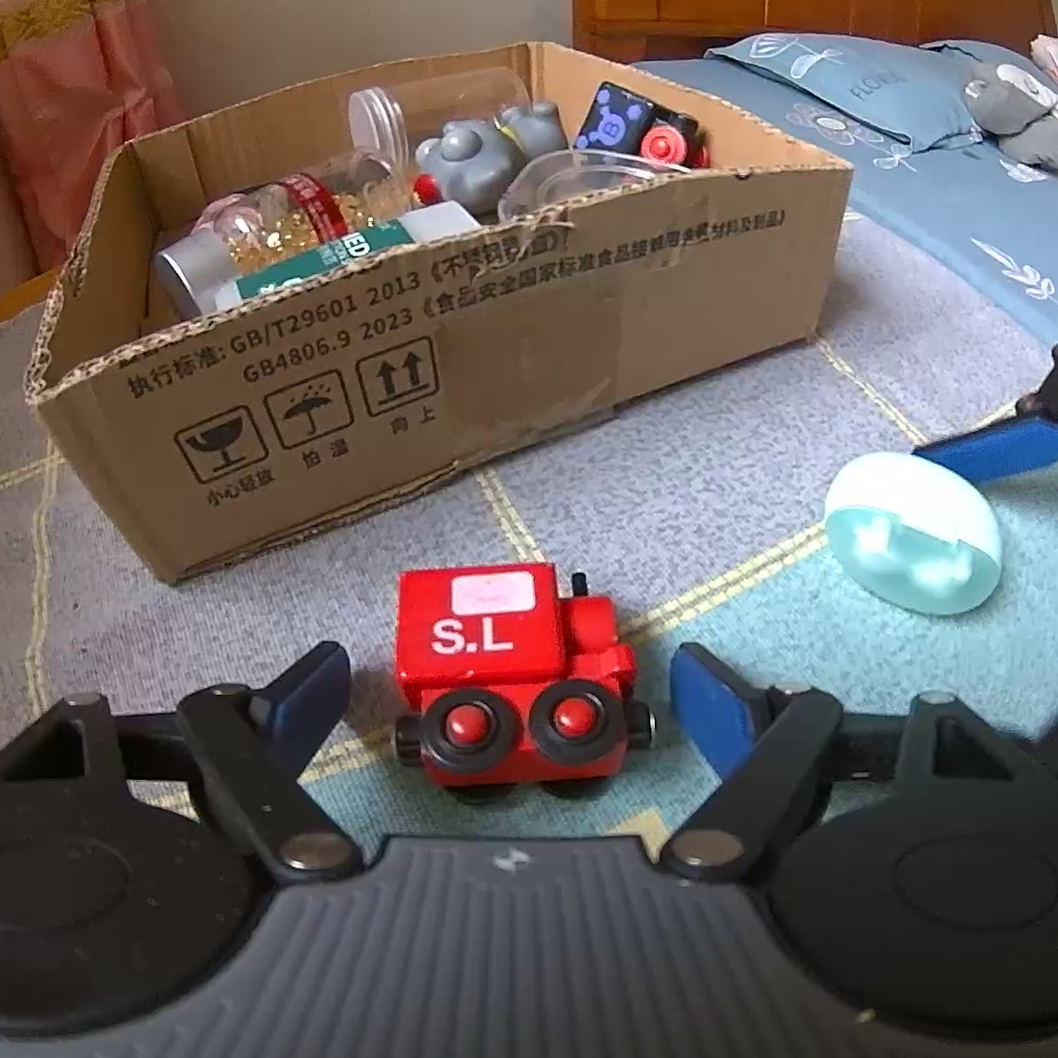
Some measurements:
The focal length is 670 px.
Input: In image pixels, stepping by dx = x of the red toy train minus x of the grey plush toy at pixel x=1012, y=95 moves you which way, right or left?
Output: left
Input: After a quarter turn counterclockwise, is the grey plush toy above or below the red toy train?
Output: above
